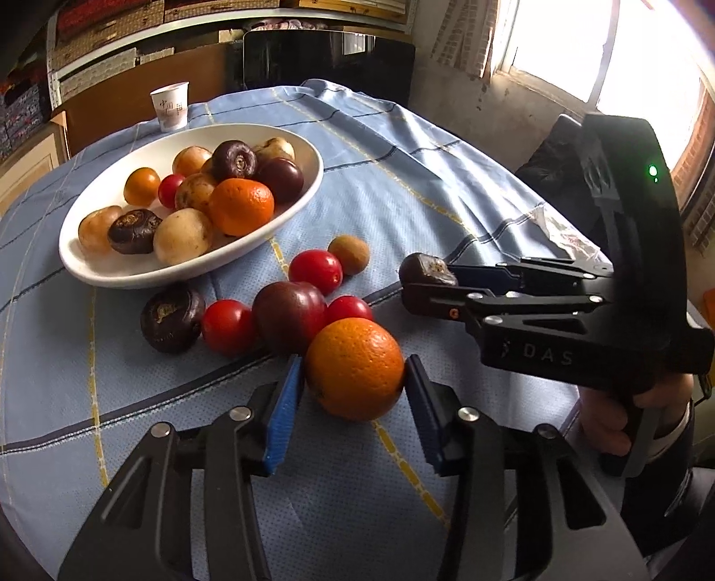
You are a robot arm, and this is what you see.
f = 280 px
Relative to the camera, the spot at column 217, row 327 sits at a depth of 126 millimetres.
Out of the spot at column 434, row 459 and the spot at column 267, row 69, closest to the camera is the spot at column 434, row 459.
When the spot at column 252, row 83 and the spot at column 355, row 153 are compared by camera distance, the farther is the spot at column 252, row 83.
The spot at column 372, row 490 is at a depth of 105 millimetres.
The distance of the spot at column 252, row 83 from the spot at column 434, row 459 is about 1359 millimetres.
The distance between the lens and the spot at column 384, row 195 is 262 millimetres.
